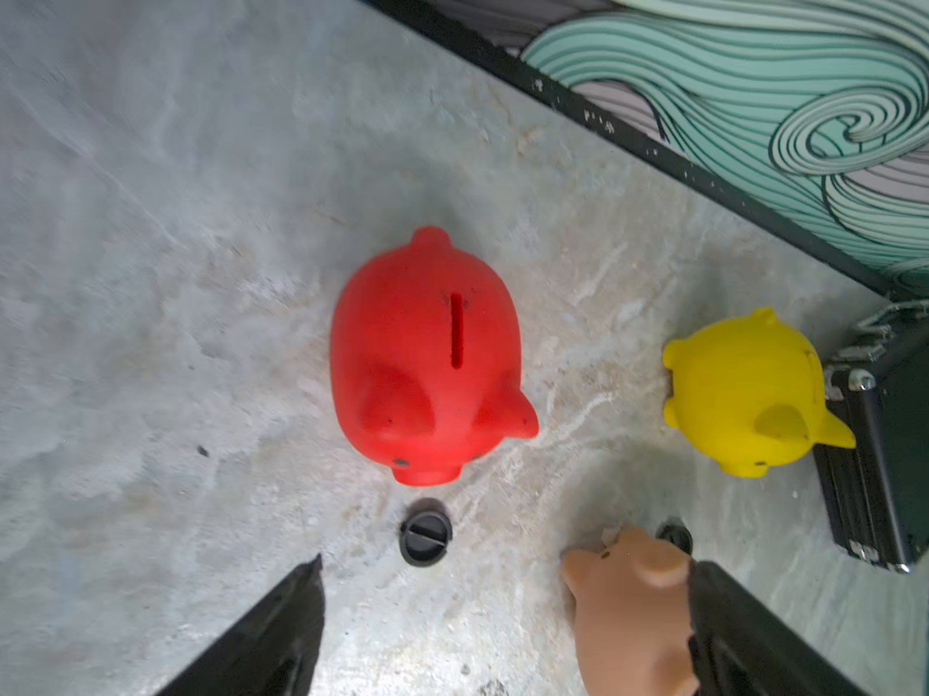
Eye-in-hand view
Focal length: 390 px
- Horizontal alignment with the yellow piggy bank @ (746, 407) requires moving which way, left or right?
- right
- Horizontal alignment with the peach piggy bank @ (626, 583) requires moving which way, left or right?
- right
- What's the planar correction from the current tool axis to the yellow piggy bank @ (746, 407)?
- 173 millimeters right, 69 millimeters down
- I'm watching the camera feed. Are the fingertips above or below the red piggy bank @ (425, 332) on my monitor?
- below
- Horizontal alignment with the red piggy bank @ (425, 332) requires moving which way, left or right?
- left
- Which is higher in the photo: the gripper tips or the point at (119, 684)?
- the gripper tips
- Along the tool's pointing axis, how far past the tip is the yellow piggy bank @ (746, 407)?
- around 170 millimeters
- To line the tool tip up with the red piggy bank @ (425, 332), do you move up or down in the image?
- up
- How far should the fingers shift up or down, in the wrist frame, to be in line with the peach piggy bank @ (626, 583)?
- 153 millimeters down
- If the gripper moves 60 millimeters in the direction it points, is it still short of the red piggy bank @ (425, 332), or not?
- yes
